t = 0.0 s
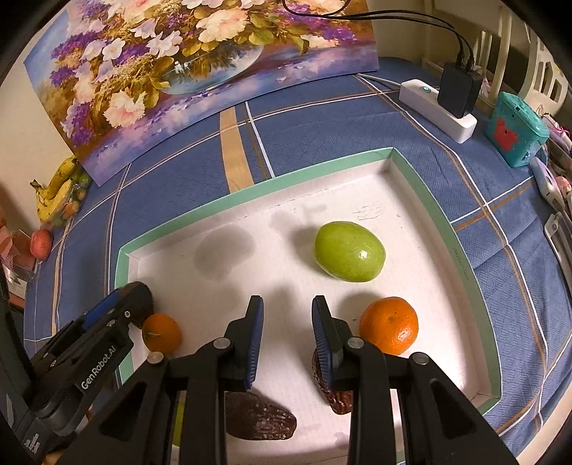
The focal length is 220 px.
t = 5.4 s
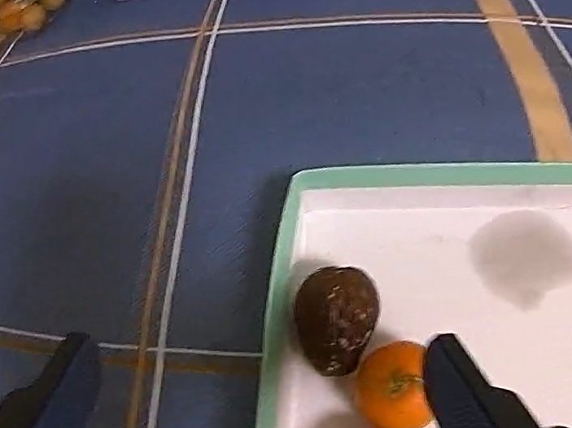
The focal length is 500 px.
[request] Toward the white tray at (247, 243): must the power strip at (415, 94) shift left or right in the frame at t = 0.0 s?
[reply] left
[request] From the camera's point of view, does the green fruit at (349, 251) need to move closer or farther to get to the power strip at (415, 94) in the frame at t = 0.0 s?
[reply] farther
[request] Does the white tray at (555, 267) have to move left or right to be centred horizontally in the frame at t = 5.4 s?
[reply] left
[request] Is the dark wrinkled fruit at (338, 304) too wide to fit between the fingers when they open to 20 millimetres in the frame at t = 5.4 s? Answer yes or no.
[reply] yes
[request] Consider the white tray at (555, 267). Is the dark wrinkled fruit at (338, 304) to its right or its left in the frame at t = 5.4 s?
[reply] left
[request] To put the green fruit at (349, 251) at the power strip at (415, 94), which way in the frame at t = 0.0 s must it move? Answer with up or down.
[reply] up
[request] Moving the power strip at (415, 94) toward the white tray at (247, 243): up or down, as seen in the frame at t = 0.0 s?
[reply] down
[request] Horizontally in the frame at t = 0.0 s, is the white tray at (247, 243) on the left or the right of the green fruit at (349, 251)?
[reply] left
